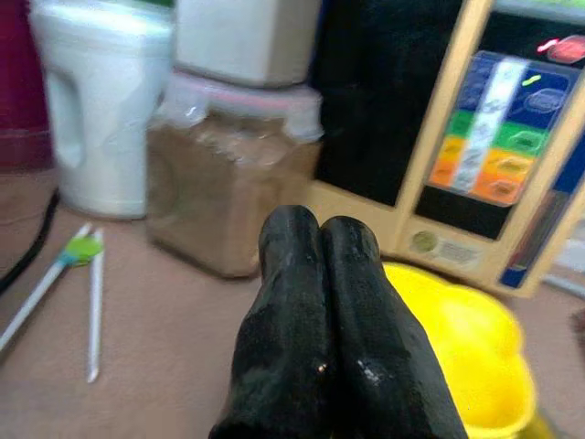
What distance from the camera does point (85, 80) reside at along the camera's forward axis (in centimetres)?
28.4

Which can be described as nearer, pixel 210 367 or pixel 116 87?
pixel 210 367

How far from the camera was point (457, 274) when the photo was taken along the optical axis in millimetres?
327

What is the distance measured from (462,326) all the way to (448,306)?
1.5 centimetres

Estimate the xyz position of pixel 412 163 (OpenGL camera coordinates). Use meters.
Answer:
(0.097, 0.045, -0.302)

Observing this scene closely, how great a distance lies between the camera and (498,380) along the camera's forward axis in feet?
0.645

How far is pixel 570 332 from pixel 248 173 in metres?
0.320

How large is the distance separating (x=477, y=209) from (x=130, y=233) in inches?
11.74

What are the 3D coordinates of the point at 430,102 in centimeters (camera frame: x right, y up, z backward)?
(10.4, 8.8, -28.1)

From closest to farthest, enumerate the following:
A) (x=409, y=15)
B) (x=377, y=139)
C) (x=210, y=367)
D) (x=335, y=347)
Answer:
(x=335, y=347) < (x=210, y=367) < (x=409, y=15) < (x=377, y=139)

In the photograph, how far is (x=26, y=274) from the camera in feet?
0.846

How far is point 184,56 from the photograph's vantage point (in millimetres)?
258

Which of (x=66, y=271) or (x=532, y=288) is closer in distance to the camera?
(x=66, y=271)

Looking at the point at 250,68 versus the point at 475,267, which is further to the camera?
the point at 475,267

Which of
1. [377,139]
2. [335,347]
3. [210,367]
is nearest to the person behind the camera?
[335,347]

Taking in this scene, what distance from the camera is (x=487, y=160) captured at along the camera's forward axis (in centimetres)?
28.0

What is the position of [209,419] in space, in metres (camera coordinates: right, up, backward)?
(-0.046, -0.109, -0.198)

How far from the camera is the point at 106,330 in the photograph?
0.234m

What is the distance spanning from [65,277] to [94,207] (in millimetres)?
87

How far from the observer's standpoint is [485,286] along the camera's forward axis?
1.044 ft

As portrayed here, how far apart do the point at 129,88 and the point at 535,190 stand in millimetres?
321

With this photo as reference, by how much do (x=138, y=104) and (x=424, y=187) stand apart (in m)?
0.241

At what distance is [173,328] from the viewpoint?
24.7 centimetres
